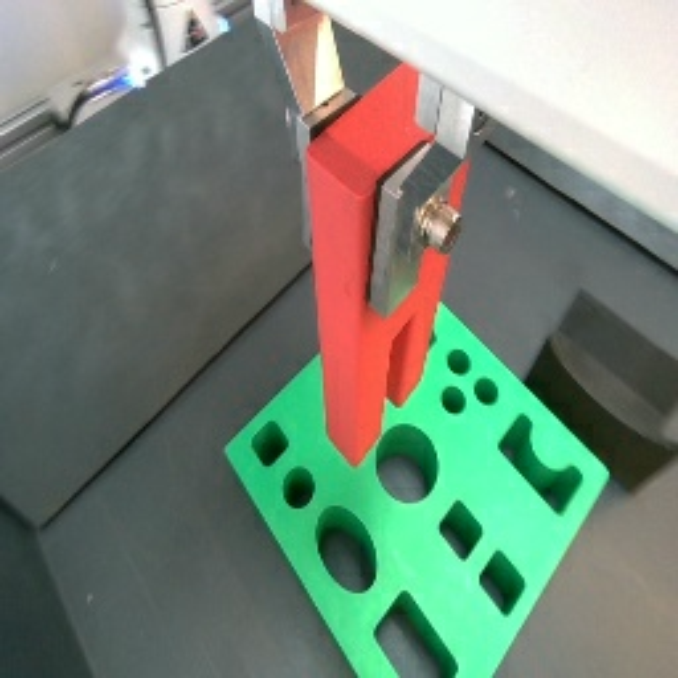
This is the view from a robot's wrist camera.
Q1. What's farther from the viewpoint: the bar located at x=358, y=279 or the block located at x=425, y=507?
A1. The block is the more distant one.

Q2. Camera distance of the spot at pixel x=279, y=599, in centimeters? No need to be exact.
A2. About 35 cm.

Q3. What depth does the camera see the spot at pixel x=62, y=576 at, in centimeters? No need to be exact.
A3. Close to 36 cm.

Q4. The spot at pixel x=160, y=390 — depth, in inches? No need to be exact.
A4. Estimated at 17 in.

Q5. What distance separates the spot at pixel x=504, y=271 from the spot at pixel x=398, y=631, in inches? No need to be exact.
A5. Close to 13 in.

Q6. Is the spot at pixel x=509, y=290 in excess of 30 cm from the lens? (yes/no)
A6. yes

